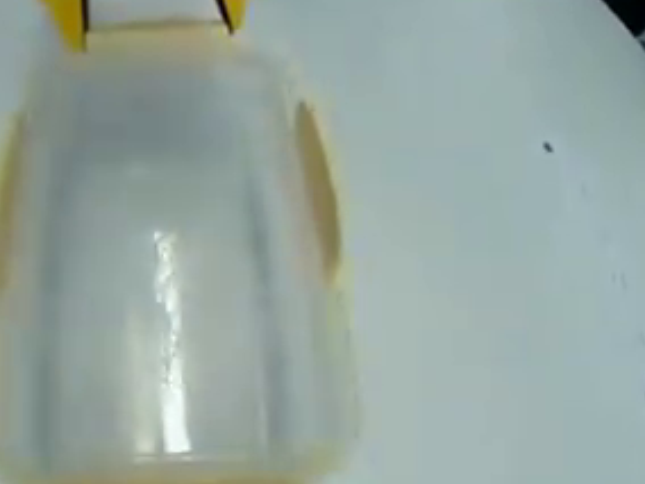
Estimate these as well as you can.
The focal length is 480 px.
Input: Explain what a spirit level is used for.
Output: A spirit level is used to check whether a surface is perfectly horizontal or vertical.
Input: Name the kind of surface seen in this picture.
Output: A smooth white tabletop
Input: Find the depth of the container at pixel column 164, row 282. (in centimeters)
Output: The depth is 19.8 centimetres.
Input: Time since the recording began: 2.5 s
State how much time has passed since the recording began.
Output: 2.5 s have passed since the recording began.
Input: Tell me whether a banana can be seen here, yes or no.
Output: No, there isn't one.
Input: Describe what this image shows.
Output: A translucent, yellowish-edged container or cover with a shiny highlight is seen close up over a plain white surface with a small dark speck on it.
